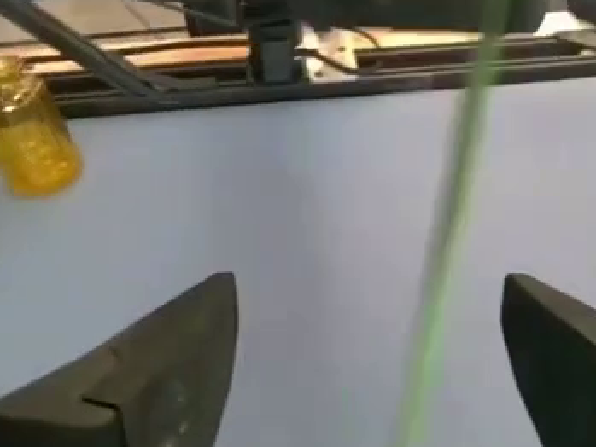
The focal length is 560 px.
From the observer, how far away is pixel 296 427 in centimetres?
31.4

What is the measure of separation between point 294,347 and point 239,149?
0.732 ft

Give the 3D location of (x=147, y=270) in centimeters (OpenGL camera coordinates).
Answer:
(-11.0, -3.4, -41.1)

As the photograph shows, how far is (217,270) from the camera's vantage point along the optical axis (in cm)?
40.5

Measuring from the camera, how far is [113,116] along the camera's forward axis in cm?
56.8

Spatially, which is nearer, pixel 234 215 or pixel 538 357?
pixel 538 357

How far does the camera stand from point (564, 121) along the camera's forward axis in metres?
0.510

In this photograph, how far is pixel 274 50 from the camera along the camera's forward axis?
21.50 inches

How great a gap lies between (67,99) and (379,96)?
0.326 metres

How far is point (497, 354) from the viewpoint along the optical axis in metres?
0.338

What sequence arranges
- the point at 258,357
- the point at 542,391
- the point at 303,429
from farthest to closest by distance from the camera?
the point at 258,357
the point at 303,429
the point at 542,391

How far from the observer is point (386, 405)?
32.0cm

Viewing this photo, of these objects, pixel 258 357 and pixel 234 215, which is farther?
pixel 234 215

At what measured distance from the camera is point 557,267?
0.386 m

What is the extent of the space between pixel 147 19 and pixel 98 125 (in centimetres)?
27.9

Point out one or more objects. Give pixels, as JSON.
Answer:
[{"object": "stem", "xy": [451, 239]}]

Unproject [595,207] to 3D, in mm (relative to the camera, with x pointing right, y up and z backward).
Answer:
(237, 13, -426)

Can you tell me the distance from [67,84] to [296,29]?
256mm
